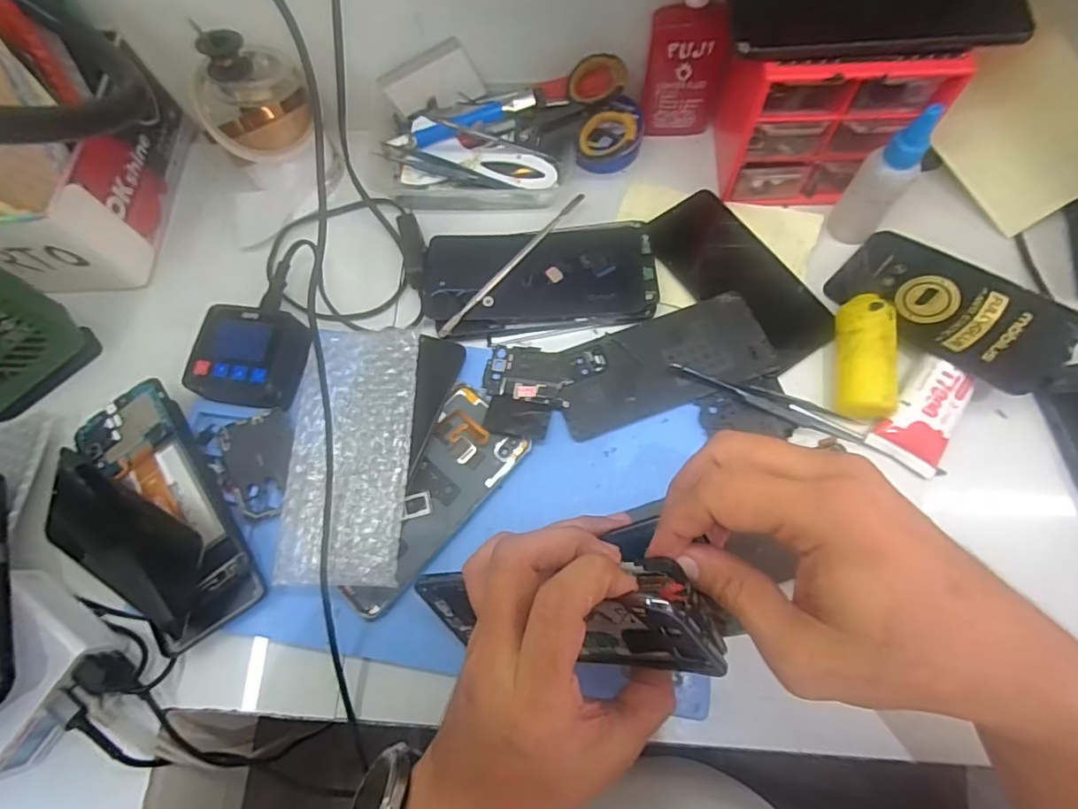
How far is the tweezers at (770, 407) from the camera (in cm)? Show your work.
Edges: (674, 362), (865, 445)
Physical size across the line of sight ≈ 14.4 cm
Apparent size = √((865 - 674)² + (445 - 362)²) = 208 px
Focal length ≈ 540 px
Depth = focal length × physical size / apparent size = 540 × 14.4 / 208 = 37.4 cm
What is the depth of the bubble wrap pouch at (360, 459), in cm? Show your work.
Edges: (363, 332), (334, 586)
Physical size across the line of sight ≈ 17.0 cm
Apparent size = √((363 - 334)² + (586 - 332)²) = 256 px
Depth = focal length × physical size / apparent size = 540 × 17.0 / 256 = 35.9 cm
